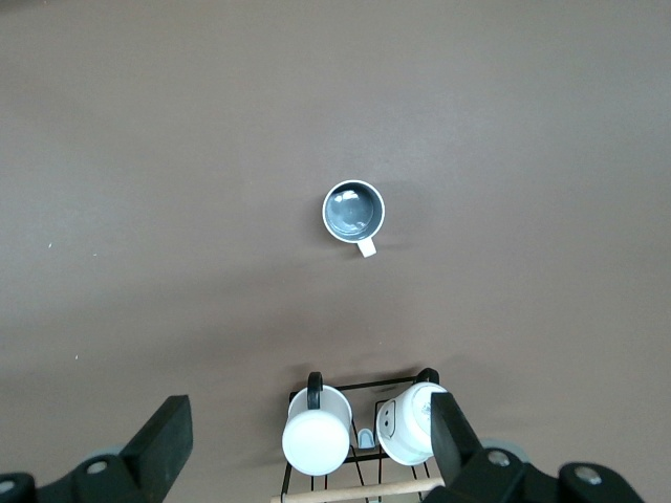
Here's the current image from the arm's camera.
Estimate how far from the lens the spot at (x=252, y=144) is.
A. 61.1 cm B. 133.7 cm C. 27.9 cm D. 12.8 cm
A
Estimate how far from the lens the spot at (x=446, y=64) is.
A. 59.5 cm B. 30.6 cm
A
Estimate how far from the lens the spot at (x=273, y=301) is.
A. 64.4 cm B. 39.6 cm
A
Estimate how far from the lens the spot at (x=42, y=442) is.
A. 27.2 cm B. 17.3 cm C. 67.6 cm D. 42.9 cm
C
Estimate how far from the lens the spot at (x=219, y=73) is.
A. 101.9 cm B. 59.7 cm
B
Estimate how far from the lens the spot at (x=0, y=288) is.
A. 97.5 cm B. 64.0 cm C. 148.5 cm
B
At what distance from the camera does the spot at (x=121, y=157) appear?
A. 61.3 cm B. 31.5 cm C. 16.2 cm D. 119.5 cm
A
